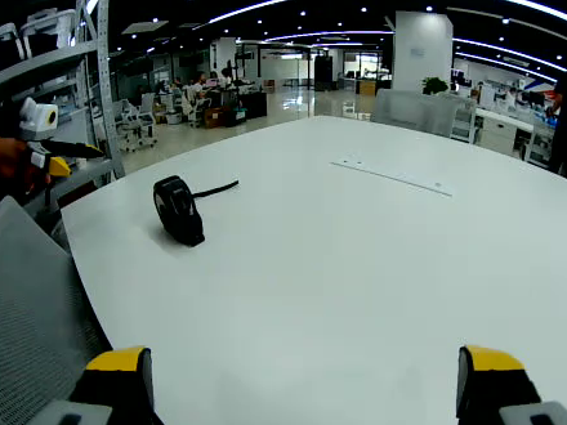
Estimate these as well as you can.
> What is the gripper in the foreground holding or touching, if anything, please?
The gripper isn't holding or touching anything; its jaws are open and empty.
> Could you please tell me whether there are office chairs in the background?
Yes, there are.
> how far away is point (445, 417) from the camera in this shot
Give it in mm. A rough figure will do. Format: JSON
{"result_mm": 146}
> i need the depth for point (355, 141)
Give it in mm. A rough figure will do. Format: JSON
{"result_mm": 843}
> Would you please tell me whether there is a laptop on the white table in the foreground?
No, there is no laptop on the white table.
> Is the tape measure seen at (177, 207) nearer to the point the photo was taken from than point (409, 214)? Format: JSON
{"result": true}
> If you stretched a string from point (253, 330) straight to the tape measure seen at (177, 207), how long would it be in mm? A rough figure will do. Format: JSON
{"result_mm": 209}
